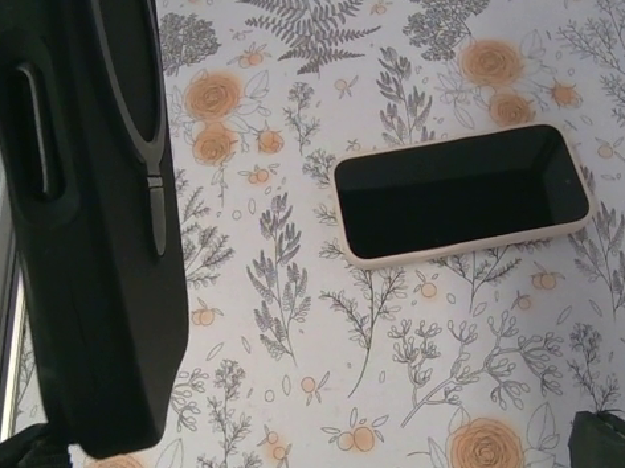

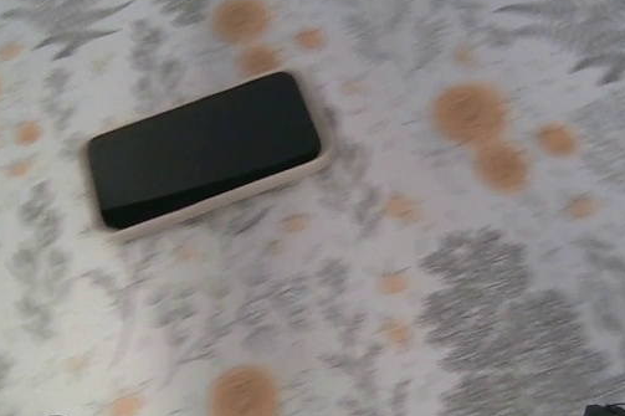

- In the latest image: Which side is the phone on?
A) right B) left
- B) left
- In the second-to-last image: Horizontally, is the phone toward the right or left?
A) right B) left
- A) right
